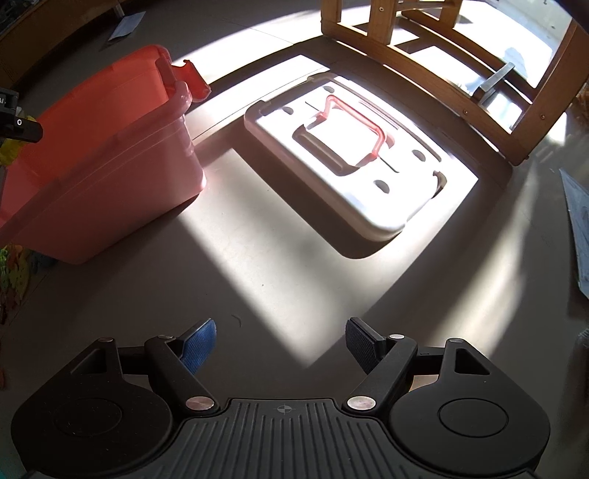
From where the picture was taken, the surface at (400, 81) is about 41.4 centimetres away.
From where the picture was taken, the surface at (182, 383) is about 6.5 centimetres away.
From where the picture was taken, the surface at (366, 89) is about 40.5 centimetres away.
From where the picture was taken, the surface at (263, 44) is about 47.7 centimetres away.
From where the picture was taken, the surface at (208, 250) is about 32.2 centimetres away.
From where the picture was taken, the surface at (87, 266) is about 32.7 centimetres away.
